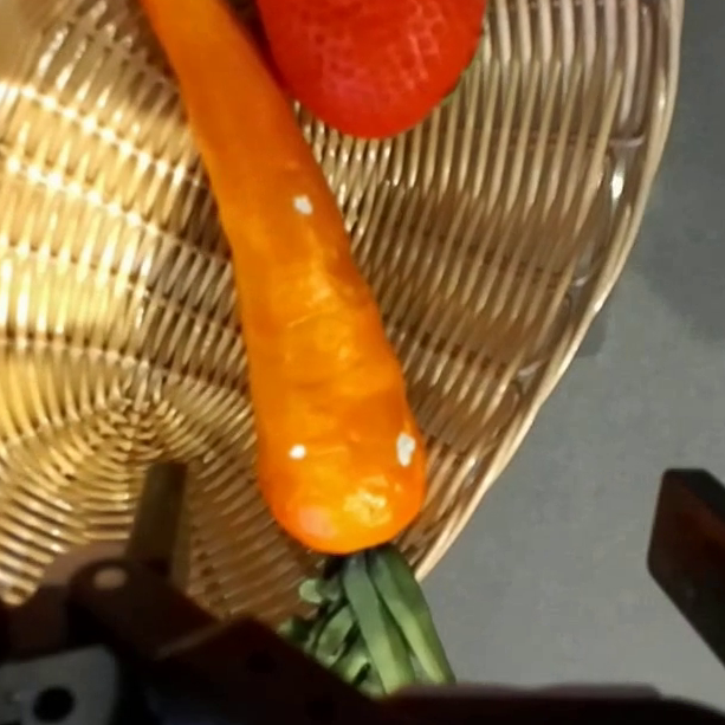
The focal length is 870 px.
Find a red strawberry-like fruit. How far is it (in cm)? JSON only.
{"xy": [371, 54], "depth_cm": 16.8}
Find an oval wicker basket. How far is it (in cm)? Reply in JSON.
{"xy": [40, 374], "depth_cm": 21.2}
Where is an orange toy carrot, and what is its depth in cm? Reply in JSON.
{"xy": [315, 374], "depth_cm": 18.8}
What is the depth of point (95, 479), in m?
0.231
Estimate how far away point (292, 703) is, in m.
0.085
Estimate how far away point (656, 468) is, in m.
0.335
